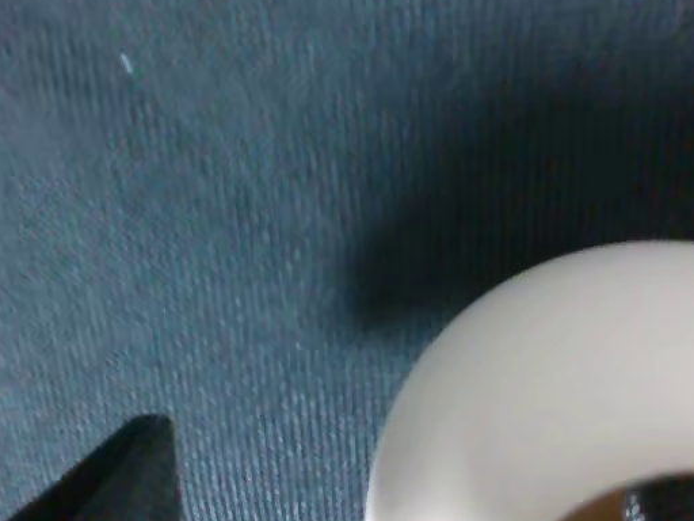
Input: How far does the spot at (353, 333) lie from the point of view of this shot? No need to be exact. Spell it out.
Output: One hundred fifty-nine millimetres.
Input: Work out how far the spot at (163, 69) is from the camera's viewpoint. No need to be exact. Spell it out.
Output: One hundred forty-five millimetres.
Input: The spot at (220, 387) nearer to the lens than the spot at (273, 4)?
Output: No.
